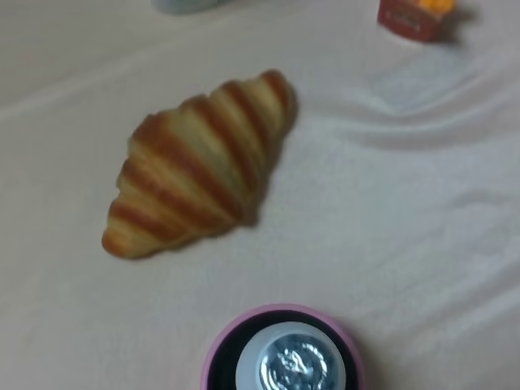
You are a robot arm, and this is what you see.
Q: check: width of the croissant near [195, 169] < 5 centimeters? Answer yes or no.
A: no
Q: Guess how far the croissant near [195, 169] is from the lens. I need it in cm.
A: 34.6 centimeters
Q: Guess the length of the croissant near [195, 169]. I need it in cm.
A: 11.8 centimeters
